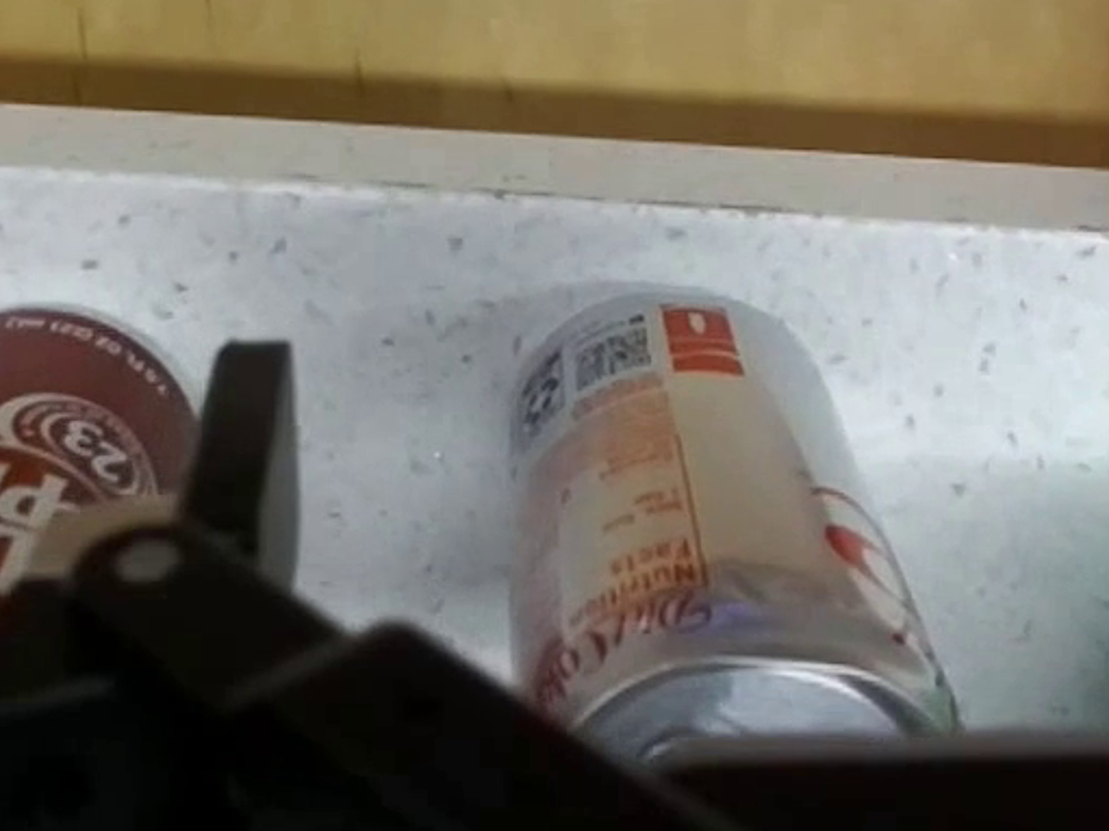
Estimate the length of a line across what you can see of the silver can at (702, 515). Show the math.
True size ≈ 5.3 cm
Opposite edges: (510, 535), (871, 499)
Size in pixels = √((871 - 510)² + (535 - 499)²) = 363 px
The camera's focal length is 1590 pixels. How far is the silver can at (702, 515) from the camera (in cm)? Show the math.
Depth = focal length · true size / size in pixels = 1590 · 5.3 / 363 = 23.2 cm
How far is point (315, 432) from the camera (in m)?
0.295
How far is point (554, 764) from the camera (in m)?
0.088
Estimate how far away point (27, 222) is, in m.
0.280
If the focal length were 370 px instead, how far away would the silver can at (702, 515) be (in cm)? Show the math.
Depth = focal length · true size / size in pixels = 370 · 5.3 / 363 = 5.4 cm
